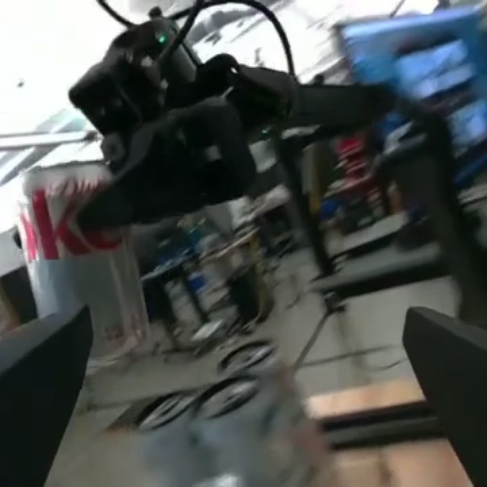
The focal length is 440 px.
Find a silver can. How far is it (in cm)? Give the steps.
Position in the image: (84, 275)
Edge pixels: (59, 165), (104, 365)
Apparent size = √((104 − 59)² + (365 − 165)²) = 205 px
Actual size ≈ 12.1 cm
Distance from the camera = focal length × actual size / apparent size = 440 × 12.1 / 205 = 26.0 cm
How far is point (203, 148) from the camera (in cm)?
26.5
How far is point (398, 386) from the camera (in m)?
0.77
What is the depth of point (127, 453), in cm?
296.5
